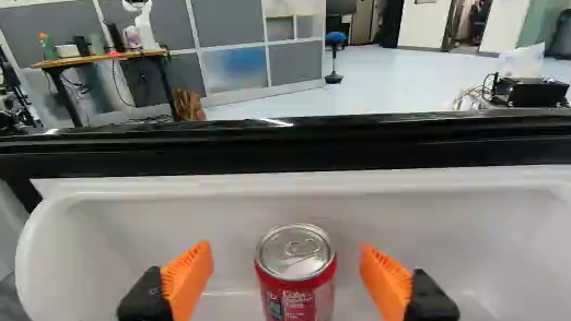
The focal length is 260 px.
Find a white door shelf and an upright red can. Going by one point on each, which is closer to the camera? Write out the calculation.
White door shelf: pixel (431, 223), depth: about 20.0 cm
Upright red can: pixel (299, 293), depth: about 16.3 cm
Compare the depths: 16.3 < 20.0
Closer to the camera: upright red can
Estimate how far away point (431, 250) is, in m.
0.216
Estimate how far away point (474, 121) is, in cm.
16.0
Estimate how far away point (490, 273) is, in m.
0.221
